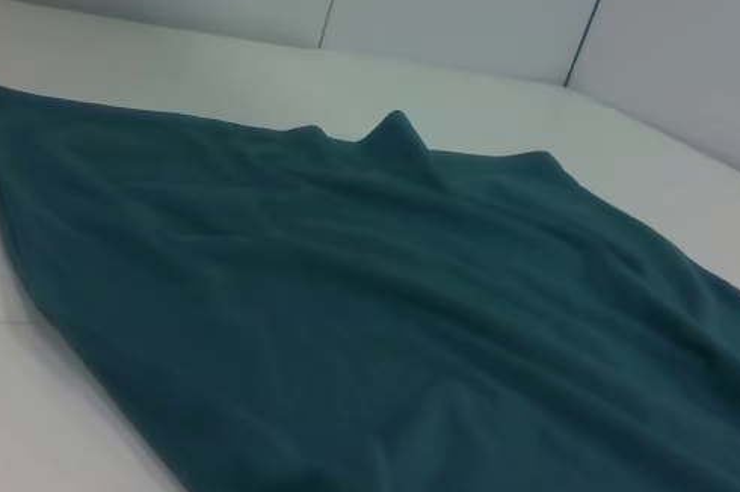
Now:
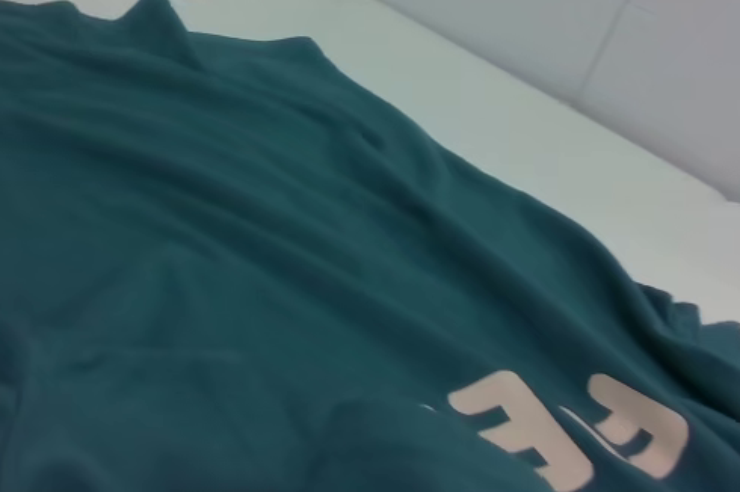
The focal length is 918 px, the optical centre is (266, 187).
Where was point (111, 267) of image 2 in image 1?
[396, 405]
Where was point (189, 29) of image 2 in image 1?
[429, 148]
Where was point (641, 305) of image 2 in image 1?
out of view
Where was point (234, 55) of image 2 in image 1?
[475, 173]
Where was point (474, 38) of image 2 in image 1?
[718, 143]
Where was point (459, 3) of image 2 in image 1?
[699, 107]
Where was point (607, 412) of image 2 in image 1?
out of view
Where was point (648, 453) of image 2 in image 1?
out of view
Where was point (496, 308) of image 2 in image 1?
out of view
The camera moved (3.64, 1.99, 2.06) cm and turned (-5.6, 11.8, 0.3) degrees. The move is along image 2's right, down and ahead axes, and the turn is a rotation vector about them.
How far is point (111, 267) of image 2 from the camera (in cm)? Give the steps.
Same point in image 1: (396, 405)
Lens distortion: small
Without the rotation = (396, 405) rotated by (5.6, -11.8, -0.3) degrees = (206, 310)
Shift in x = 206 − 111 = 95 px
Pixels from centre = 206 − 266 = -60 px
Depth = (focal length × move right − pixels from centre × move ahead) / shift = (918 × 3.64 − (-60) × 2.06) / 95 = (3341.52 − (-123.6)) / 95 = 3465.12 / 95 = 36.5 cm
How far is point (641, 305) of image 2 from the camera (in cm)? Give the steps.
Same point in image 1: out of view, so can't triangulate
Depth by eye ≈ 47.5 cm
